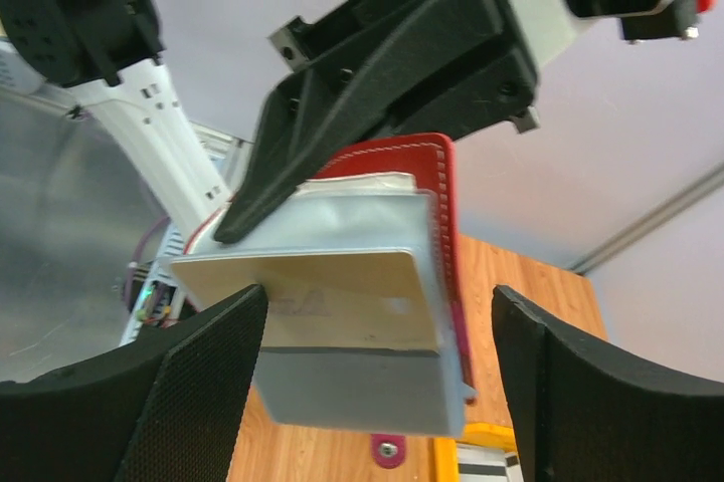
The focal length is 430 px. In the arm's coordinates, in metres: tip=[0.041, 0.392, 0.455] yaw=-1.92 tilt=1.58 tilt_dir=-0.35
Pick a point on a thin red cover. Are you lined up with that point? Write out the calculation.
Thin red cover: at (416, 155)
Spot straight below the gripper: (378, 295)
Error right in the image ≈ -0.010 m (measured parallel to the ground, though from here the point appears right of the landing spot)
Error up in the image ≈ 0.021 m
Image right, in the arm's axes = (cos(yaw), sin(yaw)) = (cos(-1.92), sin(-1.92)) = (-0.342, -0.940)
Image up, in the arm's axes = (-sin(yaw), cos(yaw)) = (0.940, -0.342)
Move = error right × image right + error up × image up = -0.010 × (-0.342, -0.940) + 0.021 × (0.940, -0.342) = (0.023, 0.002) m
Goal = tip + move = (0.041, 0.392) + (0.023, 0.002) = (0.064, 0.394) m
Distance to move = √(0.023² + 0.002²) = 0.023 m
Lined up (within 0.02 m)? 0.023 ≥ 0.02, so no
